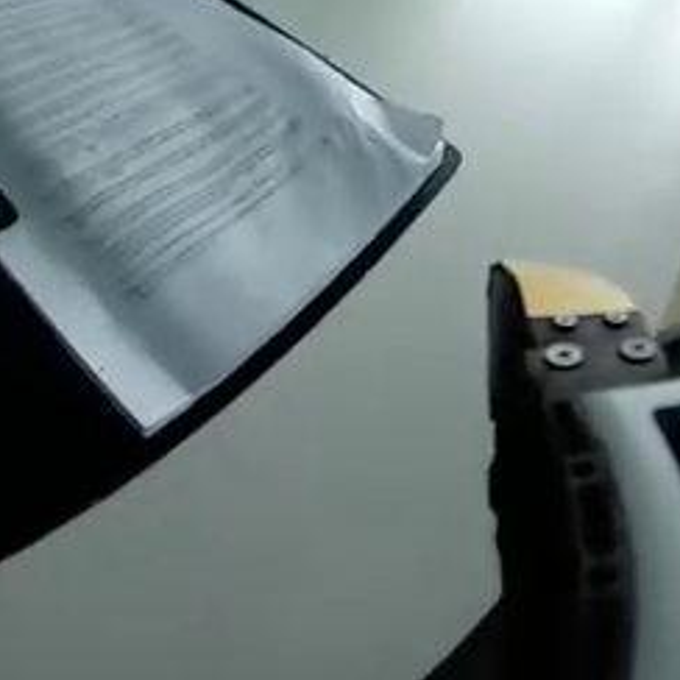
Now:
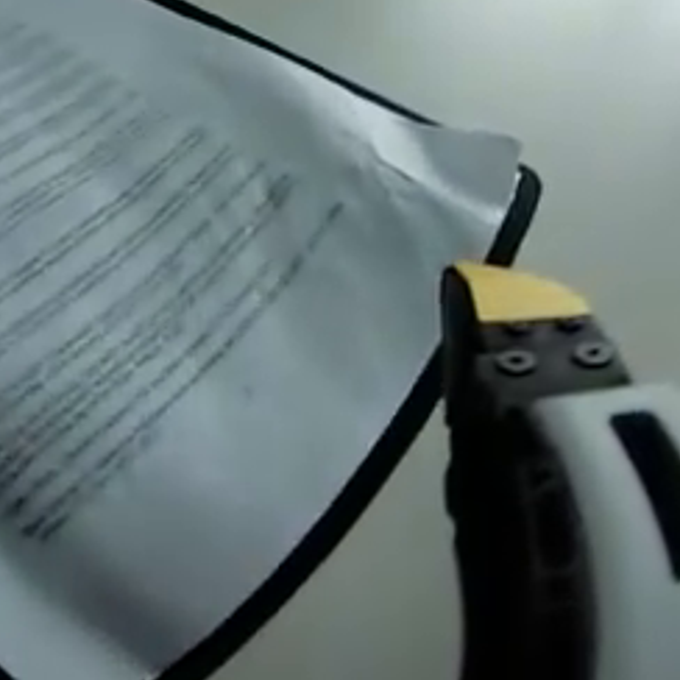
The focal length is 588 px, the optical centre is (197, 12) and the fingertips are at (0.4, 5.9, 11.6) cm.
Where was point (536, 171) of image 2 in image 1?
[456, 147]
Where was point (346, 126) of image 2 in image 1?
[338, 95]
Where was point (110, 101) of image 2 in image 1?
[191, 59]
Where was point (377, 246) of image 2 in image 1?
[349, 165]
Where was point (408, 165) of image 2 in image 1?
[373, 123]
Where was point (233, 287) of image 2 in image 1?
[260, 174]
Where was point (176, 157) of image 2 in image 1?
[233, 98]
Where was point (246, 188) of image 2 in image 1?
[275, 121]
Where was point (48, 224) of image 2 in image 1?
[152, 123]
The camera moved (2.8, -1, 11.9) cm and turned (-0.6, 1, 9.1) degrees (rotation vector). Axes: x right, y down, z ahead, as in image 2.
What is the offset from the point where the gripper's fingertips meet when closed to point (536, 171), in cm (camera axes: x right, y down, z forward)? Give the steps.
Same point in image 1: (456, 147)
Lens distortion: too large to triangulate
Depth: about 18.9 cm
Right of the camera: about 12.8 cm
Down from the camera: about 6.0 cm
Offset = (right, down, depth) - fingertips = (12.8, 6.0, 18.9) - (0.4, 5.9, 11.6) = (12.4, 0.1, 7.3) cm
Between the fingers? no
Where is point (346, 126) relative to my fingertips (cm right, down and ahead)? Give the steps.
Same point in image 1: (338, 95)
Lens distortion: small
Corrected for the turn = (338, 95) rotated by (0.6, -1, -9.1) degrees = (338, 66)
Disparity in y = 66 - 126 = -60 px
Pixels from centre = 66 - 12 = 54 px
Depth = (focal length * move down - pixels from centre * move ahead) / disparity = (588 * (-1) - 54 * 11.9) / (-60) = (-588 - 642.6) / (-60) = -1230.6 / (-60) = 20.5 cm
Right of the camera: about 5.4 cm
Down from the camera: about 4.1 cm
Offset = (right, down, depth) - fingertips = (5.4, 4.1, 20.5) - (0.4, 5.9, 11.6) = (5.0, -1.8, 8.9) cm
Between the fingers? no
